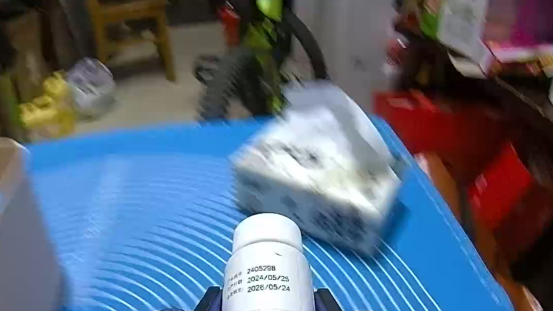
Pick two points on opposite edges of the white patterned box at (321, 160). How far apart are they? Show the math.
Physical span ≈ 13.6 cm
Opposite edges: (255, 136), (399, 190)
Span in the image = √((399 - 255)² + (190 - 136)²) = 154 px
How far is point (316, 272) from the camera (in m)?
0.295
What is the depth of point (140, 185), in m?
0.385
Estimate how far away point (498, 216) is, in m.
0.679
